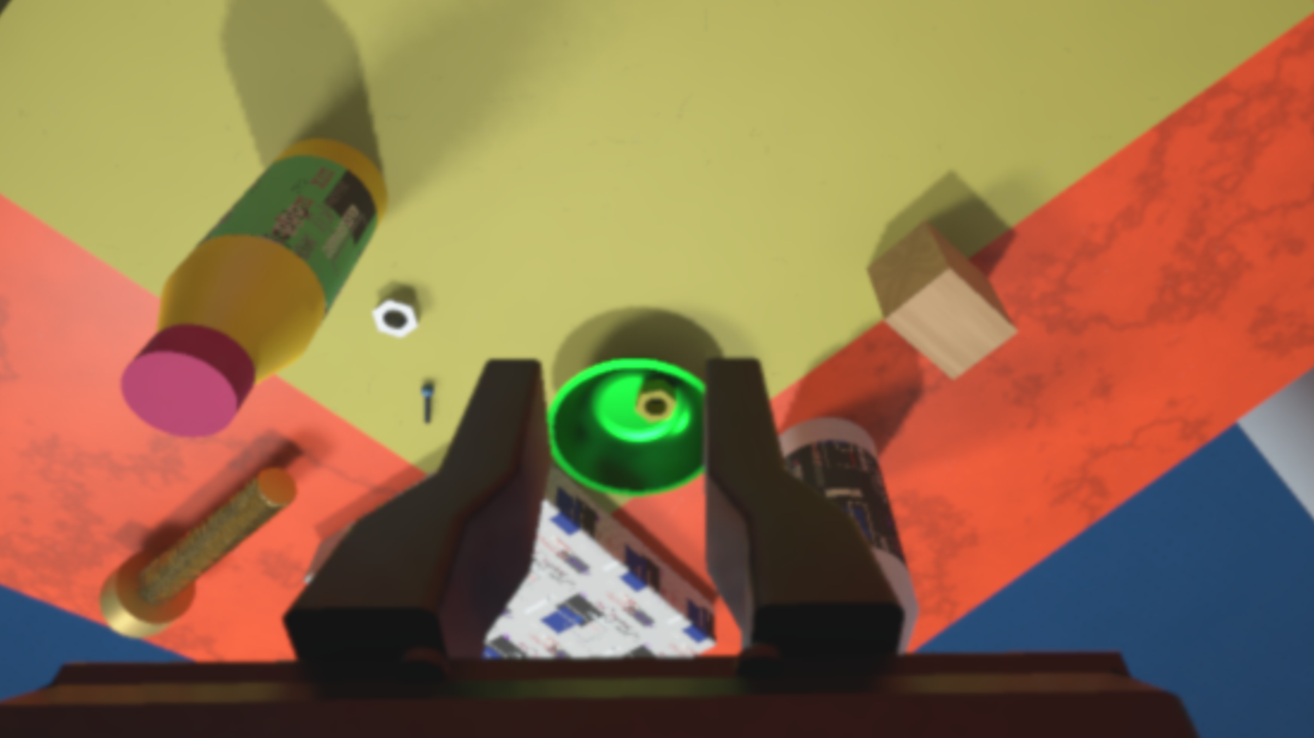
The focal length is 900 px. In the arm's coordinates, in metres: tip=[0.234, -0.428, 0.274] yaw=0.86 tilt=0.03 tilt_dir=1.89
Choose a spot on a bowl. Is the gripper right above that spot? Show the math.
Bowl: at (622, 435)
Where the gripper would land: (653, 19)
Gap right in the picture ≈ -0.018 m
Gap up in the picture ≈ -0.194 m
Picture right, in the arm's axes = (cos(yaw), sin(yaw)) = (cos(0.86), sin(0.86)) = (0.652, 0.758)
Picture up, in the arm's axes = (-sin(yaw), cos(yaw)) = (-0.758, 0.652)
Move = gap right × picture right + gap up × picture up = -0.018 × (0.652, 0.758) + (-0.194) × (-0.758, 0.652) = (0.135, -0.140) m
Goal = tip + move = (0.234, -0.428) + (0.135, -0.140) = (0.369, -0.568) m
Length of the move = √(0.135² + (-0.140)²) = 0.194 m
Lined up (within 0.02 m)? 0.194 ≥ 0.02, so no
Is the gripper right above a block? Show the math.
Block: at (940, 302)
Where the gripper would land: (653, 19)
Gap right in the picture ≈ 0.108 m
Gap up in the picture ≈ -0.098 m
Picture right, in the arm's axes = (cos(yaw), sin(yaw)) = (cos(0.86), sin(0.86)) = (0.652, 0.758)
Picture up, in the arm's axes = (-sin(yaw), cos(yaw)) = (-0.758, 0.652)
Move = gap right × picture right + gap up × picture up = 0.108 × (0.652, 0.758) + (-0.098) × (-0.758, 0.652) = (0.145, 0.018) m
Goal = tip + move = (0.234, -0.428) + (0.145, 0.018) = (0.379, -0.410) m
Length of the move = √(0.145² + 0.018²) = 0.146 m
Lined up (within 0.02 m)? 0.146 ≥ 0.02, so no
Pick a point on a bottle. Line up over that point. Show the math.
Bottle: at (256, 287)
Where the gripper would land: (653, 19)
Gap right in the picture ≈ -0.115 m
Gap up in the picture ≈ -0.053 m
Picture right, in the arm's axes = (cos(yaw), sin(yaw)) = (cos(0.86), sin(0.86)) = (0.652, 0.758)
Picture up, in the arm's axes = (-sin(yaw), cos(yaw)) = (-0.758, 0.652)
Move = gap right × picture right + gap up × picture up = -0.115 × (0.652, 0.758) + (-0.053) × (-0.758, 0.652) = (-0.035, -0.122) m
Goal = tip + move = (0.234, -0.428) + (-0.035, -0.122) = (0.199, -0.550) m
Length of the move = √((-0.035)² + (-0.122)²) = 0.127 m
Lined up to begin with (within 0.02 m)? 0.127 ≥ 0.02, so no
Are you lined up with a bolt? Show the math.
Bolt: at (158, 583)
Where the gripper would land: (653, 19)
Gap right in the picture ≈ -0.236 m
Gap up in the picture ≈ -0.260 m
Picture right, in the arm's axes = (cos(yaw), sin(yaw)) = (cos(0.86), sin(0.86)) = (0.652, 0.758)
Picture up, in the arm's axes = (-sin(yaw), cos(yaw)) = (-0.758, 0.652)
Move = gap right × picture right + gap up × picture up = -0.236 × (0.652, 0.758) + (-0.260) × (-0.758, 0.652) = (0.043, -0.348) m
Goal = tip + move = (0.234, -0.428) + (0.043, -0.348) = (0.277, -0.776) m
Length of the move = √(0.043² + (-0.348)²) = 0.351 m
Lined up (within 0.02 m)? 0.351 ≥ 0.02, so no
